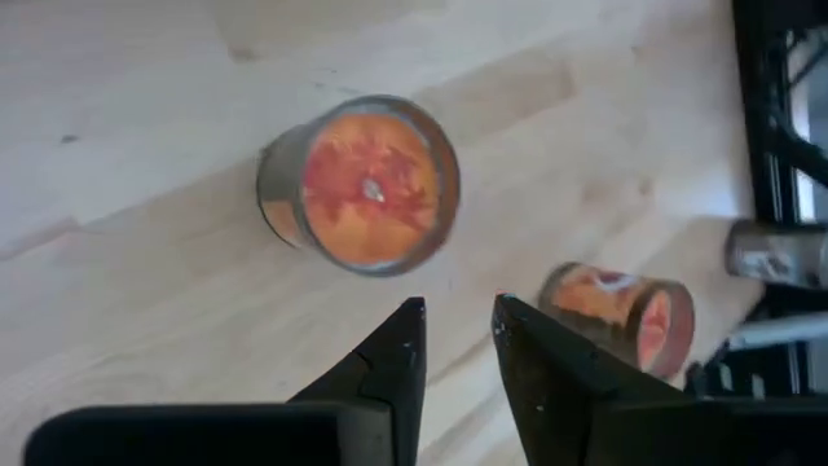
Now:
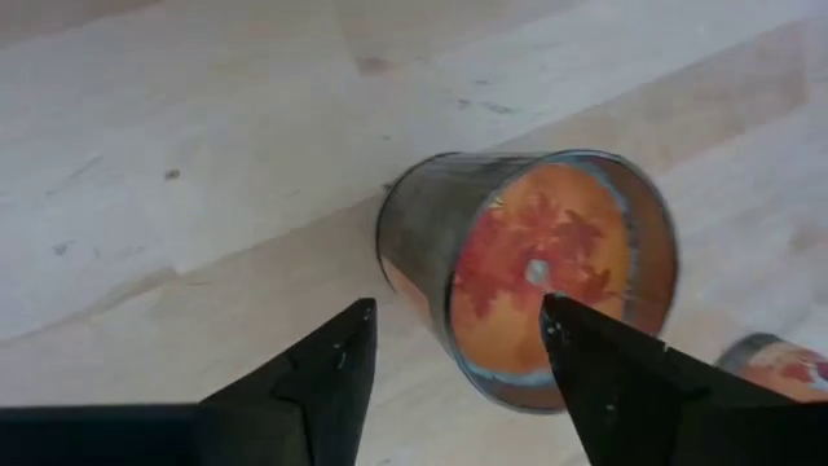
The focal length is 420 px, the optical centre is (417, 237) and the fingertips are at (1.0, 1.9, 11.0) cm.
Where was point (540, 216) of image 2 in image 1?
[368, 149]
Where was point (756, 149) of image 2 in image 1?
[545, 127]
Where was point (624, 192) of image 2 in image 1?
[425, 133]
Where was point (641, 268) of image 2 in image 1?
[443, 187]
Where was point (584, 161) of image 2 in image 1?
[395, 109]
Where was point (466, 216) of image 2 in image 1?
[305, 141]
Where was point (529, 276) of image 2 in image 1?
[366, 192]
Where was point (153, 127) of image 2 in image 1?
[47, 98]
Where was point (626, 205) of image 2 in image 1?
[428, 142]
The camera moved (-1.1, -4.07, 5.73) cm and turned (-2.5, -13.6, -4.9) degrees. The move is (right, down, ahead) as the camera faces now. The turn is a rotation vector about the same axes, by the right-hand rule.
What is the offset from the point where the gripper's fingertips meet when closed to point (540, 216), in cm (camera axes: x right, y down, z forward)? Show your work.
Match in image 1: (368, 149)
Lens distortion: small
Corrected for the turn = (368, 149) rotated by (2.5, 13.6, 4.9) degrees = (477, 130)
Shift in y = 130 - 216 = -86 px
Pixels from centre = 130 - 237 = -107 px
Depth = (focal length × move down - pixels from centre × move ahead) / shift = (420 × (-4.07) - (-107) × 5.73) / (-86) = (-1709.4 - (-613.11)) / (-86) = -1096.29 / (-86) = 12.7 cm
Right of the camera = (x - centre x) × depth / focal length = (540 - 417) × 12.7 / 420 = 3.7 cm
Down from the camera = (y - centre y) × depth / focal length = (216 - 237) × 12.7 / 420 = -0.6 cm
From the fingertips = (right, down, depth) - fingertips = (3.7, -0.6, 12.7) - (1.0, 1.9, 11.0) = (2.7, -2.5, 1.7) cm
Between the fingers? no
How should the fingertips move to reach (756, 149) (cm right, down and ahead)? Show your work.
Match in image 1: (545, 127)
Lens distortion: small
Corrected for the turn = (545, 127) rotated by (2.5, 13.6, 4.9) degrees = (679, 111)
Shift in x = 679 - 756 = -77 px
Pixels from centre = 679 - 417 = 262 px
Depth = (focal length × move right - pixels from centre × move ahead) / shift = (420 × (-1.1) - 262 × 5.73) / (-77) = (-462 - 1501.26) / (-77) = -1963.26 / (-77) = 25.5 cm
Right of the camera ≈ 20.9 cm
Down from the camera ≈ -5.4 cm
From the fingertips = (right, down, depth) - fingertips = (20.9, -5.4, 25.5) - (1.0, 1.9, 11.0) = (19.9, -7.3, 14.5) cm
Between the fingers? no
